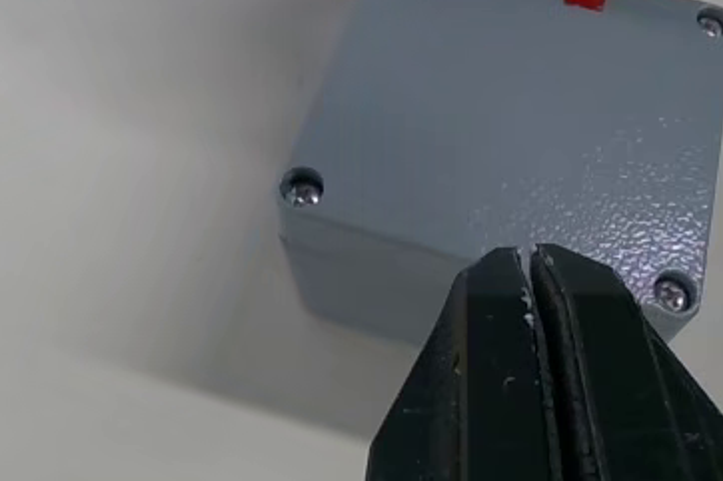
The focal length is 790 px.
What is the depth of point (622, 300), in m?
0.076
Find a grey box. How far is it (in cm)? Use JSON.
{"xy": [488, 114], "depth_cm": 13.9}
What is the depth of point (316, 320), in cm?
18.1
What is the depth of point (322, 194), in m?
0.129
